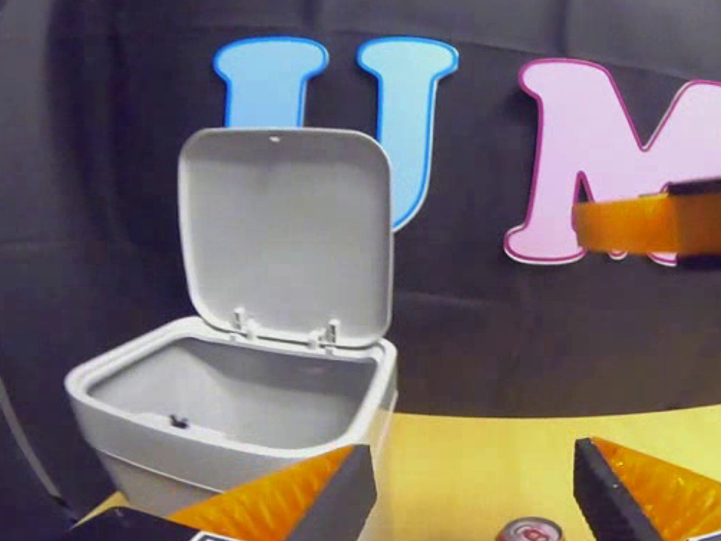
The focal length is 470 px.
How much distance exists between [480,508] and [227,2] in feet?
2.759

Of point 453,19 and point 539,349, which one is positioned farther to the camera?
point 539,349

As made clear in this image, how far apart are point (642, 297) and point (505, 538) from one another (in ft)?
1.480

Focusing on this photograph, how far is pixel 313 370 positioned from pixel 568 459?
44.2 cm

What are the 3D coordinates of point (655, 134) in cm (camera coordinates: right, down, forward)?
(38.7, -20.3, 49.1)

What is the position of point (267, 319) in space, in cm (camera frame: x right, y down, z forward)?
(-8.6, 5.1, 41.1)

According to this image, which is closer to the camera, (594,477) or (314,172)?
(594,477)

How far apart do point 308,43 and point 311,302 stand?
0.387 meters

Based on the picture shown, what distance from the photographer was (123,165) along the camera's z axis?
0.629m

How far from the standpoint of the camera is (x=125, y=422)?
229 mm

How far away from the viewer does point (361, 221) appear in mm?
358

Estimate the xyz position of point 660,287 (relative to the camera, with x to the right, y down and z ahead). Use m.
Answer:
(0.434, 0.040, 0.571)

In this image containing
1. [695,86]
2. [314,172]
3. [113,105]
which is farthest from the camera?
[113,105]

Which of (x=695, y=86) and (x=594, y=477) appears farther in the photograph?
(x=695, y=86)

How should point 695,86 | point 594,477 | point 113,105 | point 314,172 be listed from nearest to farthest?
point 594,477 < point 314,172 < point 695,86 < point 113,105

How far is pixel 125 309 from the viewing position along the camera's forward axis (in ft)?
2.334

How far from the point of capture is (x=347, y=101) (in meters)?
0.549

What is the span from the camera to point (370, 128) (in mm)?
556

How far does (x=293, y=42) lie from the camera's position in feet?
1.755

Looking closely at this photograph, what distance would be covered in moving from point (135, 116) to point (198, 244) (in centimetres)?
35.9

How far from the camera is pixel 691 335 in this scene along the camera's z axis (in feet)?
1.931

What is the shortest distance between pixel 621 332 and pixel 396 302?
34.4 cm

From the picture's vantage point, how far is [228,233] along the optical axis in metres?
0.389
